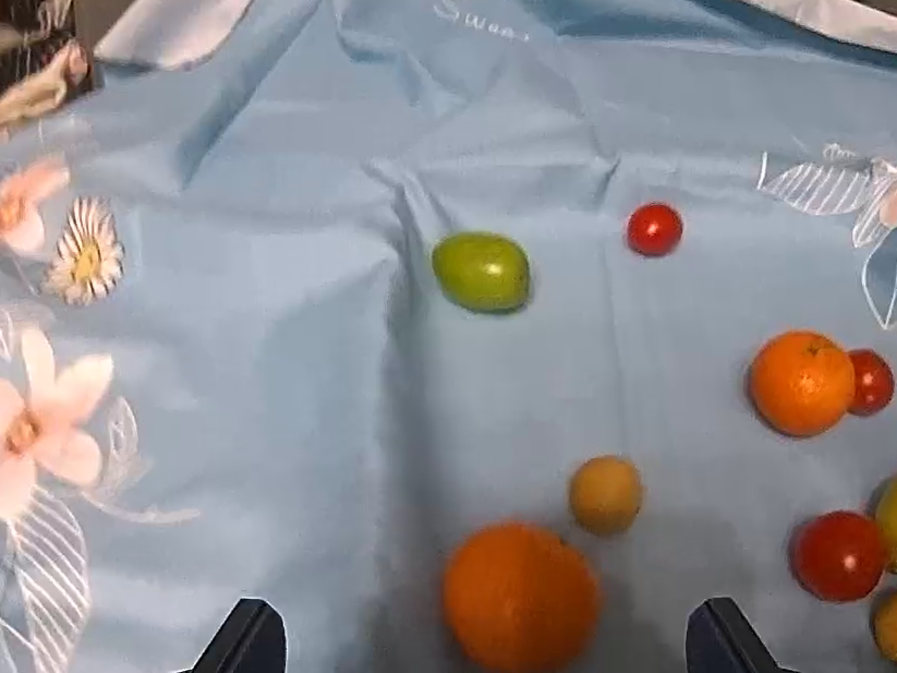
> The green fruit at pixel (485, 271) is how far from the camera? Roughly is fine.
around 272 mm
> Looking at the picture, what's the actual width of the yellow-green fruit at pixel (606, 492)? Roughly is fine.
around 24 mm
> I'd like to know the width of the green fruit at pixel (485, 271). Roughly is fine.
around 40 mm
